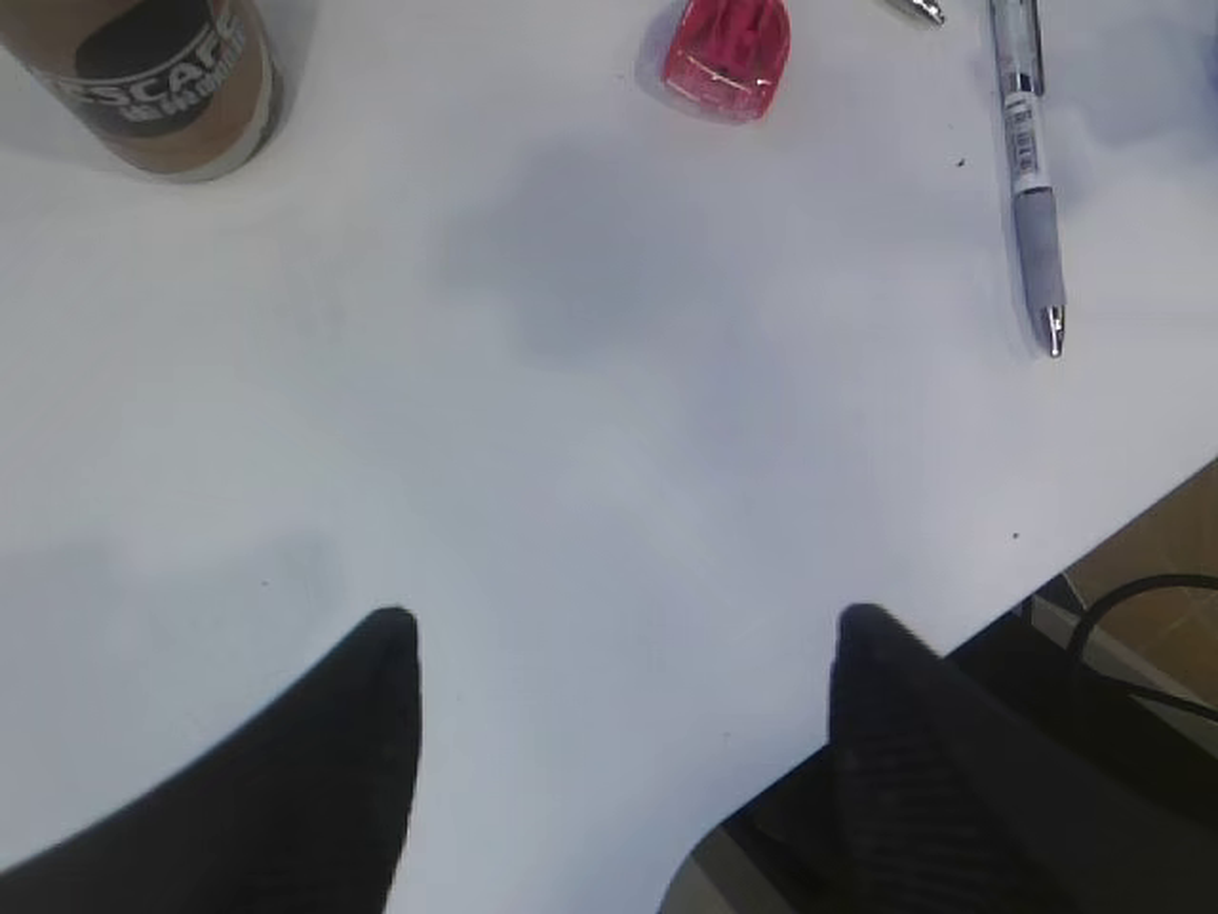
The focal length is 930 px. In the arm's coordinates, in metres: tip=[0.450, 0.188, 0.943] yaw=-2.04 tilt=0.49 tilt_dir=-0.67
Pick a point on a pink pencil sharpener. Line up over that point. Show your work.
Pink pencil sharpener: pixel (722, 46)
Spot straight below the gripper: (561, 587)
Offset right in the picture ≈ 0.047 m
Offset up in the picture ≈ 0.171 m
Picture right, in the arm's axes = (cos(yaw), sin(yaw)) = (cos(-2.04), sin(-2.04)) = (-0.452, -0.892)
Picture up, in the arm's axes = (-sin(yaw), cos(yaw)) = (0.892, -0.452)
Move = offset right × picture right + offset up × picture up = 0.047 × (-0.452, -0.892) + 0.171 × (0.892, -0.452) = (0.131, -0.119) m
New position = tip + move = (0.450, 0.188) + (0.131, -0.119) = (0.581, 0.069) m
Length of the move = √(0.131² + (-0.119)²) = 0.177 m
Already lined up (within 0.02 m)? 0.177 ≥ 0.02, so no
